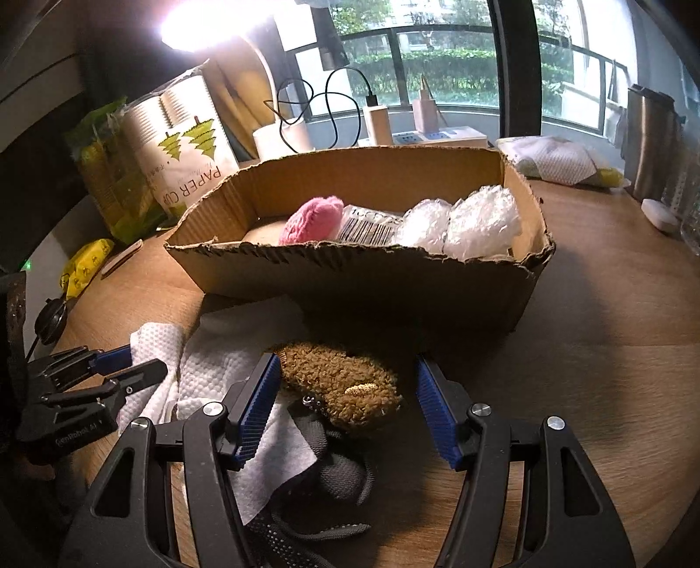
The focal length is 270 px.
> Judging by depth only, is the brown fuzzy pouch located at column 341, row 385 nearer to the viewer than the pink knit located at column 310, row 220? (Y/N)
Y
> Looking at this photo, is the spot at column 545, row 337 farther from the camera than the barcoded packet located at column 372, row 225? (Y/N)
N
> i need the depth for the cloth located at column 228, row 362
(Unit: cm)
It's about 15.0 cm away.
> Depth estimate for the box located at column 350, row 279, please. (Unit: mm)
Roughly 139 mm from the viewpoint.
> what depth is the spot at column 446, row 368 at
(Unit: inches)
5.5 in or so.
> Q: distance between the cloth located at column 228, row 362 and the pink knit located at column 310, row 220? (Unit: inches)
Roughly 4.0 in.
